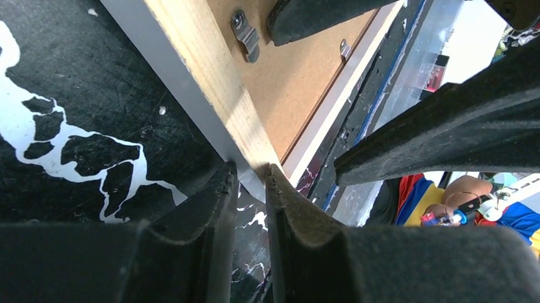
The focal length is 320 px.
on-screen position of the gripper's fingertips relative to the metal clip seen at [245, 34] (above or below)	below
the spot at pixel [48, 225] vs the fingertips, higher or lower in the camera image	lower
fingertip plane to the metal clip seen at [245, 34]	0.016 m
